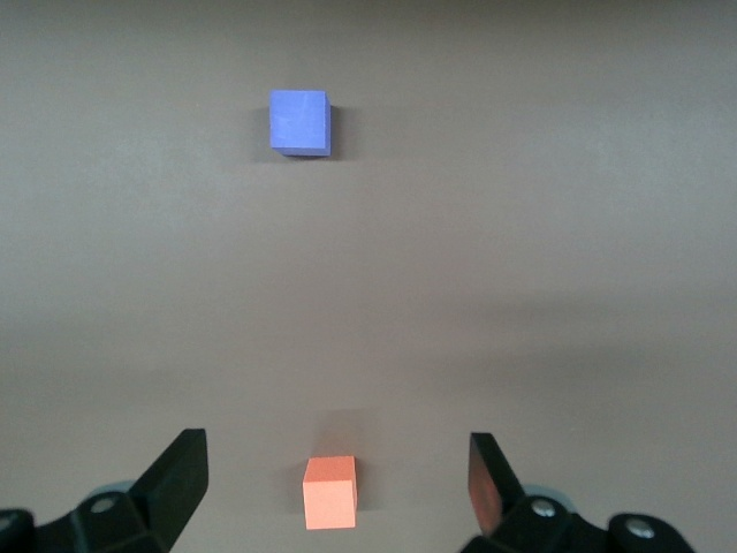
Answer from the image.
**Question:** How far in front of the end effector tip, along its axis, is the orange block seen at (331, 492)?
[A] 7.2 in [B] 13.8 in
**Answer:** B

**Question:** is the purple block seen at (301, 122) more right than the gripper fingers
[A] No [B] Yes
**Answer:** A

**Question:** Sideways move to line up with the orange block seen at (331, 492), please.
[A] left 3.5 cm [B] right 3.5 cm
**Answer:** A

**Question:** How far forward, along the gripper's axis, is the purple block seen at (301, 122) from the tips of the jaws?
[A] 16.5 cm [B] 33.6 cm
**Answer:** B

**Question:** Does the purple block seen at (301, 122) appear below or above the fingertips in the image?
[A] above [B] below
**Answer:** A

